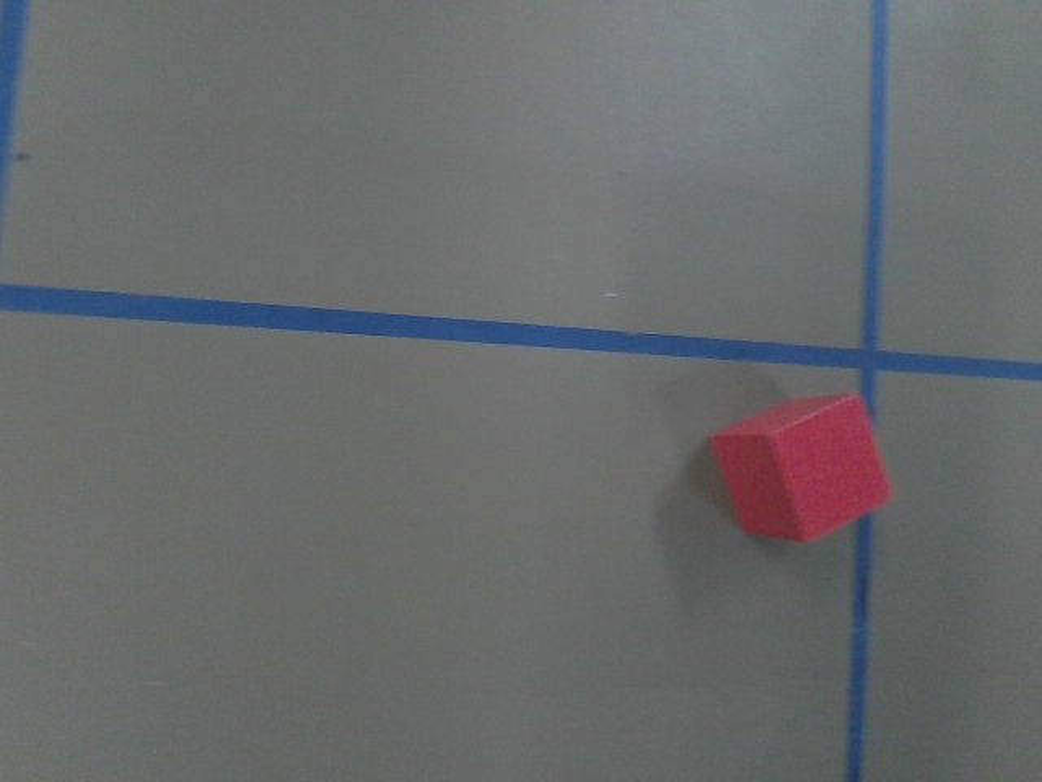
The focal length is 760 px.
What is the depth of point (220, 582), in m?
0.302
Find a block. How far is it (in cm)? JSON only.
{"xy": [801, 465], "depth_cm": 32.8}
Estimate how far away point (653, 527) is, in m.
0.349
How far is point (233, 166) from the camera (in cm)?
30.9
